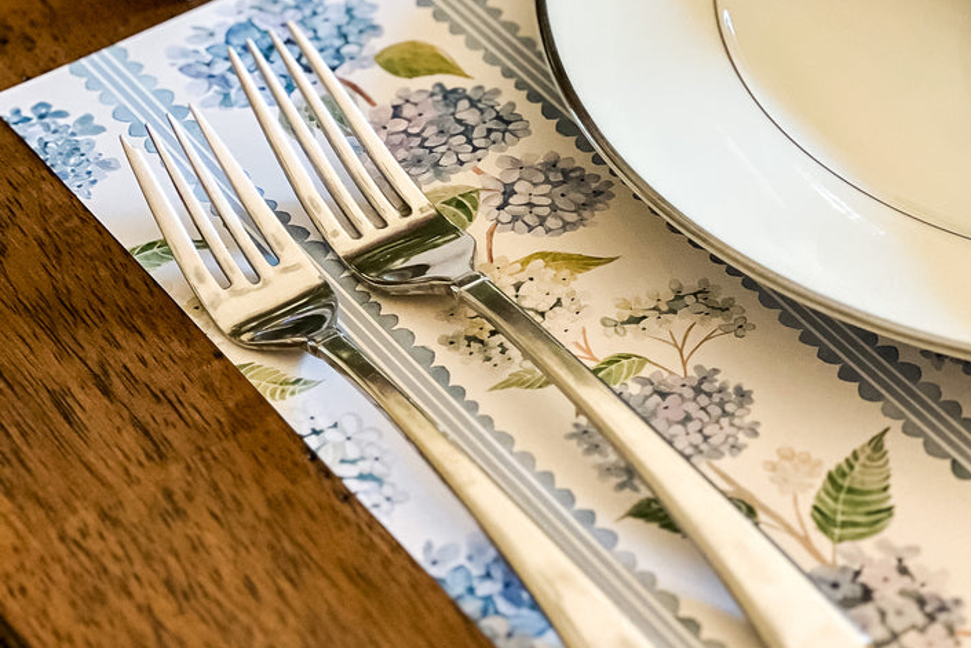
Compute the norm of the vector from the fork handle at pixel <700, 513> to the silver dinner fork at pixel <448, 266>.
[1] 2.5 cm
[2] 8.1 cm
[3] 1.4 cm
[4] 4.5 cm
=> [2] 8.1 cm
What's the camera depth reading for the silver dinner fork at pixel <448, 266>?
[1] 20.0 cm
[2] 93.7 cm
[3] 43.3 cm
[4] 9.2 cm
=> [3] 43.3 cm
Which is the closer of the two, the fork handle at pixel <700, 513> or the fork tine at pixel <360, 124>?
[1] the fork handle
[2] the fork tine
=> [1] the fork handle
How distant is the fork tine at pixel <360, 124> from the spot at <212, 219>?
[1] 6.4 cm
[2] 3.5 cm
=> [2] 3.5 cm
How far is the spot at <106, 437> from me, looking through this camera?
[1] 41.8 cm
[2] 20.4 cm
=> [1] 41.8 cm
